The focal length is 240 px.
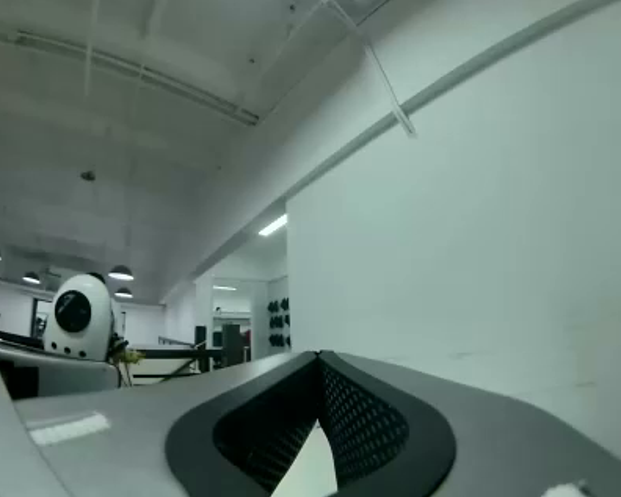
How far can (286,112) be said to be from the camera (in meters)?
1.968

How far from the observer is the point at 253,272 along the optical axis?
541.4 cm

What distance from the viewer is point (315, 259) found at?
1.365 m

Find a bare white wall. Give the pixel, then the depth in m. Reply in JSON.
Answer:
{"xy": [526, 207], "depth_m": 0.584}

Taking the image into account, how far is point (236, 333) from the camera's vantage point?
7.759 feet

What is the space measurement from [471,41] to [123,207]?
5.770 m

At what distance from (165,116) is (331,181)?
2.509 metres

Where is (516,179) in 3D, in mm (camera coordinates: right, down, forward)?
(689, -226, 612)

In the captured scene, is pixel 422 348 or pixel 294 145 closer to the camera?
pixel 422 348

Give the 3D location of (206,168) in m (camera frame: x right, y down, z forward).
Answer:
(-1.647, -1.242, 3.444)

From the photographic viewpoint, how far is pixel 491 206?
0.677m

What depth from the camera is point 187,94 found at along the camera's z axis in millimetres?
2009

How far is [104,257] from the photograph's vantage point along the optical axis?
505.1 cm

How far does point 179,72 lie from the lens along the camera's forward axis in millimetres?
1767

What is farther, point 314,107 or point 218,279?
point 218,279

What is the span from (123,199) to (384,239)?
509.4 centimetres

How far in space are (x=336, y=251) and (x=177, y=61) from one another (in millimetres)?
2235

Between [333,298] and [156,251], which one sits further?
[156,251]
